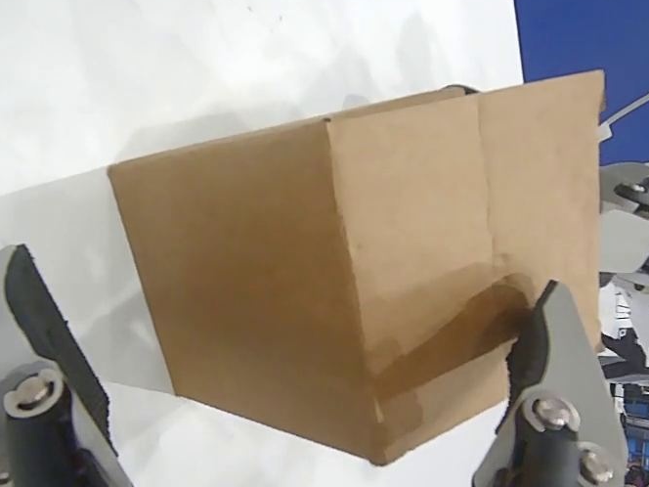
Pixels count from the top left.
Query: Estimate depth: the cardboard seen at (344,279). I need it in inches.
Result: 3.7 in
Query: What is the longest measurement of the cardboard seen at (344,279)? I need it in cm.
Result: 14.0 cm
